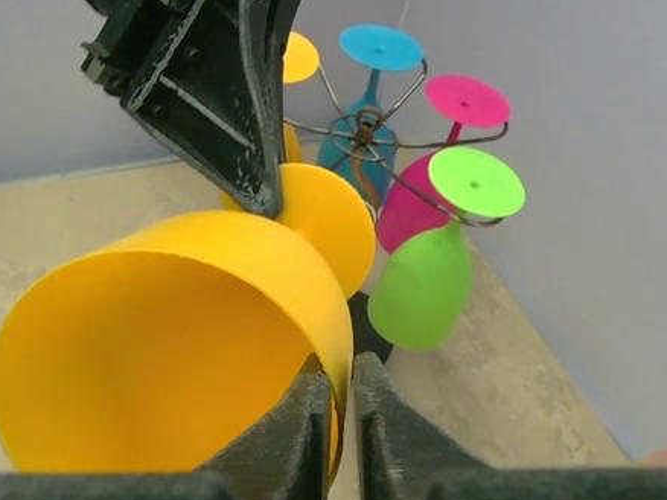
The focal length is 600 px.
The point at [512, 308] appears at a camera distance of 82.6 centimetres.
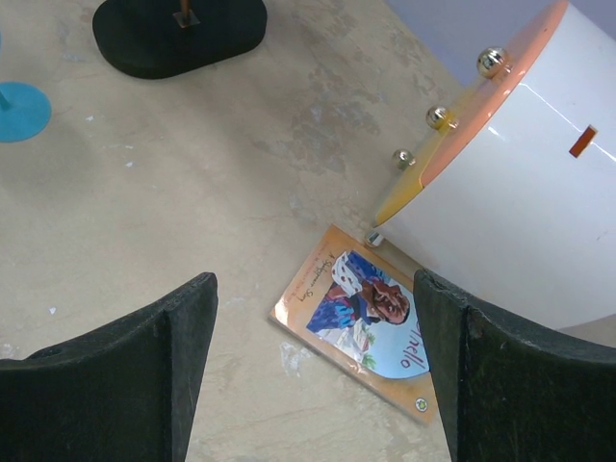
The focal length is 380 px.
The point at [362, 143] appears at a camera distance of 49.6 centimetres.
